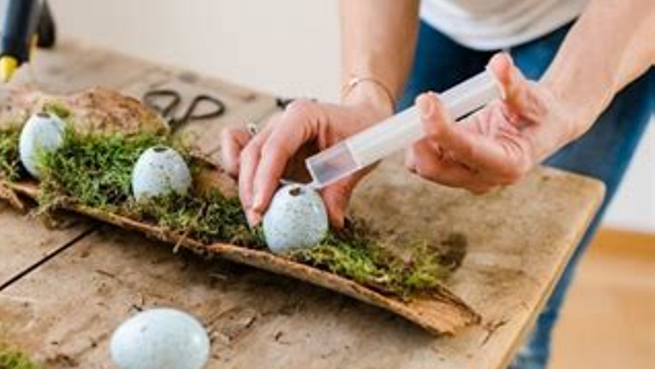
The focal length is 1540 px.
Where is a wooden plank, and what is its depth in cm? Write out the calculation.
Position in the image: (141, 118)
Endpoints: (9, 118), (470, 324)
Size in the image = √((470 - 9)² + (324 - 118)²) = 505 px
True size ≈ 40.6 cm
Depth = focal length · true size / size in the image = 1540 · 40.6 / 505 = 123.8 cm
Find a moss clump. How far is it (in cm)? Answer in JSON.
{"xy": [207, 209], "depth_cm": 119.2}
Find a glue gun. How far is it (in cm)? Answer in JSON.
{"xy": [25, 1], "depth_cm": 145.6}
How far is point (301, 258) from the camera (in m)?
1.128
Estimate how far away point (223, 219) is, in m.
1.183
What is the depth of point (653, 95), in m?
1.464
